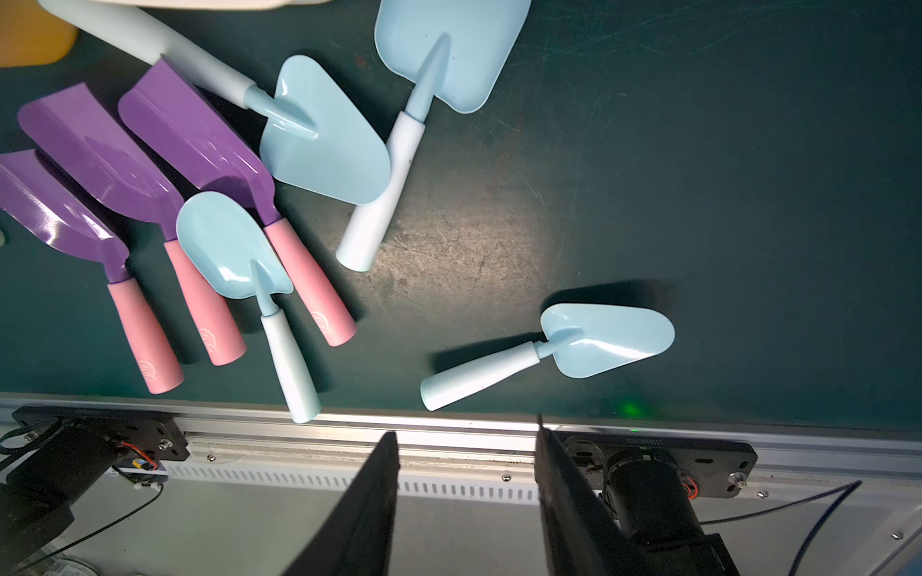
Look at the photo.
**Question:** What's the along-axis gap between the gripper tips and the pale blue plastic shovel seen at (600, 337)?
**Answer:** 14.0 cm

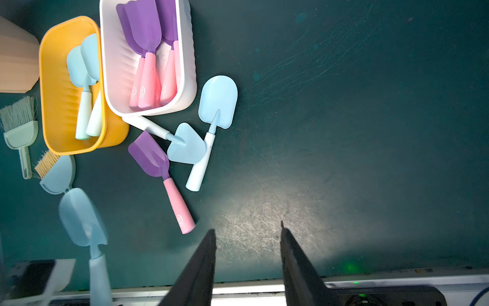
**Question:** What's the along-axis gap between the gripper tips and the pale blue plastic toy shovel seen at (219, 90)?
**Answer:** 26.1 cm

